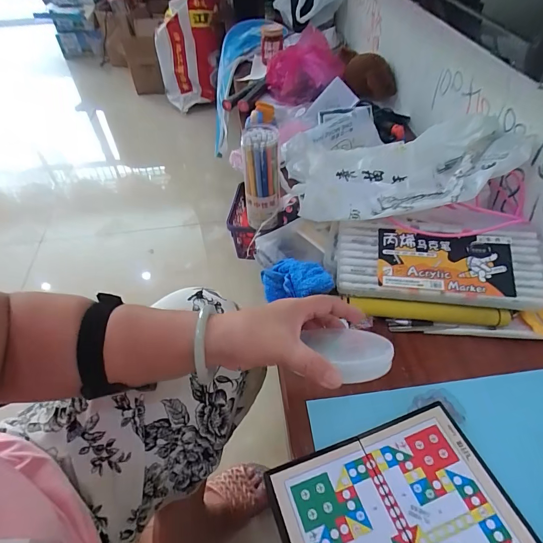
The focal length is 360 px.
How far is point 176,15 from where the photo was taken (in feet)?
4.563

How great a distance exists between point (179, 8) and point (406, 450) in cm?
166.7

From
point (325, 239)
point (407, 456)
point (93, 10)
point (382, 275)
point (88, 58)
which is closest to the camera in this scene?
point (407, 456)

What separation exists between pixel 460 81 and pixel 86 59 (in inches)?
81.23

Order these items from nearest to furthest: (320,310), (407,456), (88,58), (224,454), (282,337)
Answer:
(282,337), (320,310), (407,456), (224,454), (88,58)

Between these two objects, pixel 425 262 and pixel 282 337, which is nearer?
pixel 282 337

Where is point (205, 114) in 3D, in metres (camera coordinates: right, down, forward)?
(-0.316, -0.746, 1.711)

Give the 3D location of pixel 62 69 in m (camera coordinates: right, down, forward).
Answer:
(-1.230, -1.189, 2.119)

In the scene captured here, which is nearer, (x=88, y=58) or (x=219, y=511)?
(x=219, y=511)

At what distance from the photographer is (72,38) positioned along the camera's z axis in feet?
6.089

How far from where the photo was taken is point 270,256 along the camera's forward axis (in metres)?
0.580

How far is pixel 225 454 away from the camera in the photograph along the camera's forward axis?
0.785 meters

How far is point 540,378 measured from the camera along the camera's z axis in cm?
44.8

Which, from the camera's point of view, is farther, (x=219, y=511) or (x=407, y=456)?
(x=219, y=511)

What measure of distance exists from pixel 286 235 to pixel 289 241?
12 mm

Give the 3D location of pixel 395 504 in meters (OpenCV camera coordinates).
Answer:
(0.122, 0.230, 0.355)

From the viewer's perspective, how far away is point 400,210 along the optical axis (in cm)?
49.4

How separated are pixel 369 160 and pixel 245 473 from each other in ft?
1.977

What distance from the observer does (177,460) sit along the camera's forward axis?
416 mm

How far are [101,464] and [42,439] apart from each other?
0.219 ft

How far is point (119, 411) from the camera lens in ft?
1.270

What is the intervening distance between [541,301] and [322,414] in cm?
32.5

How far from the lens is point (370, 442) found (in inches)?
15.52
